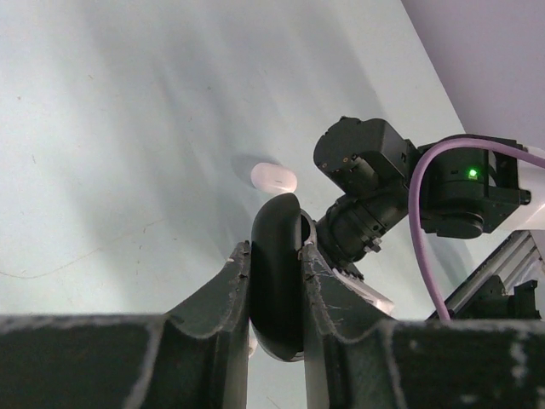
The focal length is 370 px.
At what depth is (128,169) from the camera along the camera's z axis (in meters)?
0.417

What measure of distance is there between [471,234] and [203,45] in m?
0.420

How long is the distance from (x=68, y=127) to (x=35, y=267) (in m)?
0.149

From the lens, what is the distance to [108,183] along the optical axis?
0.402 m

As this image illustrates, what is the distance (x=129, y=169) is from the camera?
417 mm

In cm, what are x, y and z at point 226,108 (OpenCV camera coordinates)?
(-6.2, -13.2, 50.6)

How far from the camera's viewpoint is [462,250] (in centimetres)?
69.5

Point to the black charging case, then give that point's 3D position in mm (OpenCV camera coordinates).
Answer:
(277, 290), at (2, 30, 130)

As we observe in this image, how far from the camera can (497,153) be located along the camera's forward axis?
31.0 cm

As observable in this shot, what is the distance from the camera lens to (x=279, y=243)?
138 mm

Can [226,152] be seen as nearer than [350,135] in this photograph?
No

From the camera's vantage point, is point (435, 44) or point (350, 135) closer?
point (350, 135)

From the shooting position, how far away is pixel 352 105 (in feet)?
2.115

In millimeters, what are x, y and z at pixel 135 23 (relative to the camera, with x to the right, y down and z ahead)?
(-174, -231, 472)

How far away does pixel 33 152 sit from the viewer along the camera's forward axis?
0.374m

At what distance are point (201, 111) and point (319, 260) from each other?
1.328ft

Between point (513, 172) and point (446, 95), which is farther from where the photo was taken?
point (446, 95)

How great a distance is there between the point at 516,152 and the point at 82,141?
0.425 meters
